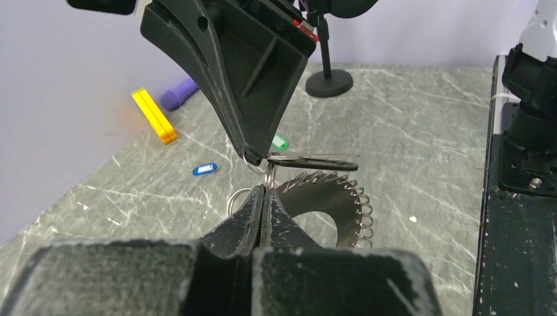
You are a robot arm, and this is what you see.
The range from the camera to the green key tag is 54.0 cm.
